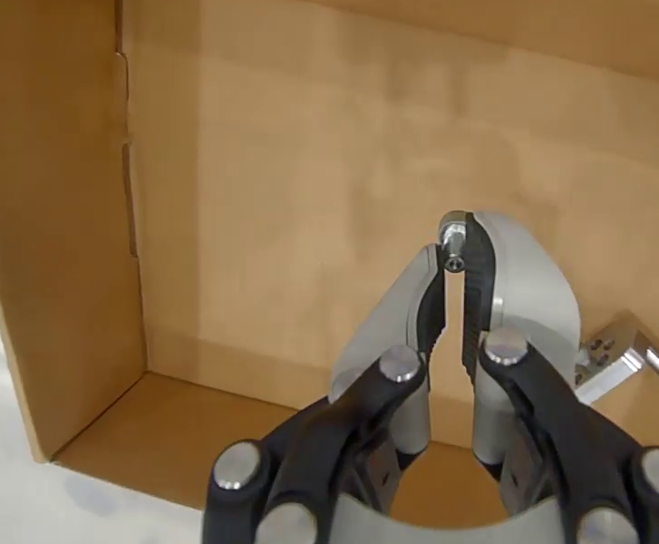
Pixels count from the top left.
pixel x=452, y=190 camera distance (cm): 17
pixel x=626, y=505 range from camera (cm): 6
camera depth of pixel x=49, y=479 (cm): 36
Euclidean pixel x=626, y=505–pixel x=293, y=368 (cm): 19
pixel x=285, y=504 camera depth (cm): 7
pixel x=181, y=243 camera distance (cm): 22
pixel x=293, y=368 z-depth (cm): 24
